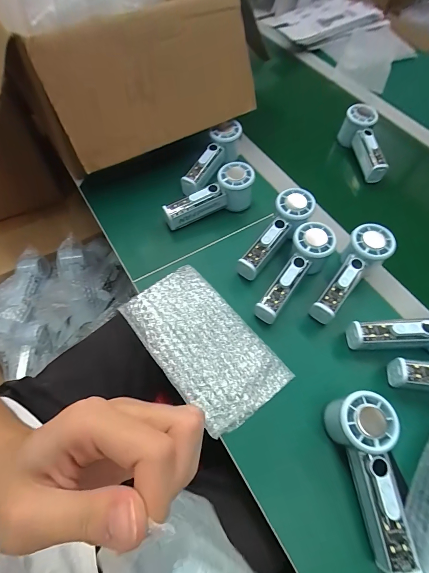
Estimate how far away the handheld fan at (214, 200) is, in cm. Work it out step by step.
Endpoints: (162, 207), (254, 181)
Actual size ≈ 15.7 cm
Size in the image = sqrt((254 - 162)^2 + (207 - 181)^2) = 96 px
Focal length ≈ 310 px
Depth = focal length * actual size / size in the image = 310 * 15.7 / 96 = 50.7 cm
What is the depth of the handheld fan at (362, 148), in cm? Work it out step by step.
Endpoints: (354, 104), (370, 184)
Actual size ≈ 15.3 cm
Size in the image = sqrt((370 - 354)^2 + (184 - 104)^2) = 82 px
Depth = focal length * actual size / size in the image = 310 * 15.3 / 82 = 57.8 cm
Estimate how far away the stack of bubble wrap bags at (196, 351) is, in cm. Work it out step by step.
Endpoints: (157, 281), (254, 413)
Actual size ≈ 21.5 cm
Size in the image = sqrt((254 - 157)^2 + (413 - 281)^2) = 164 px
Depth = focal length * actual size / size in the image = 310 * 21.5 / 164 = 40.6 cm
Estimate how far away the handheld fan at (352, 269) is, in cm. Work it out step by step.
Endpoints: (388, 229), (309, 315)
Actual size ≈ 16.4 cm
Size in the image = sqrt((388 - 309)^2 + (315 - 229)^2) = 117 px
Depth = focal length * actual size / size in the image = 310 * 16.4 / 117 = 43.5 cm
